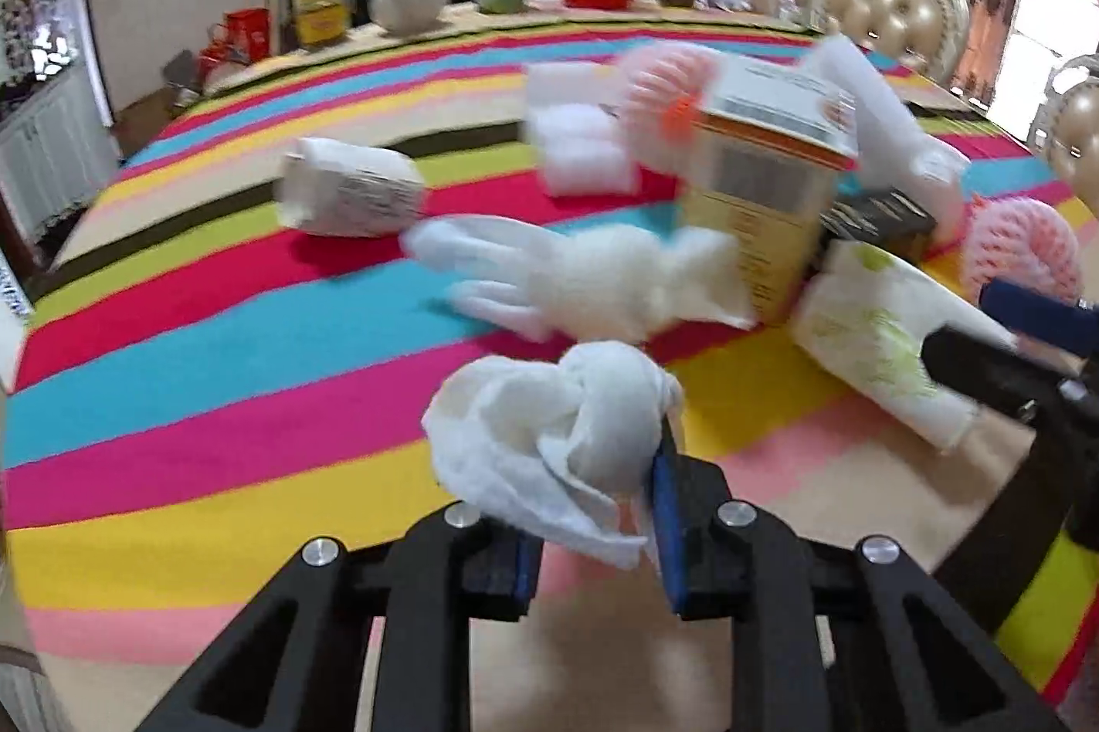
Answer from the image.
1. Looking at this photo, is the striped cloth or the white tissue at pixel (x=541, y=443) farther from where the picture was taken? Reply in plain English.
That's the striped cloth.
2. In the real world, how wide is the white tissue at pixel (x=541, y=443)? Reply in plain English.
Something like 0.046 metres.
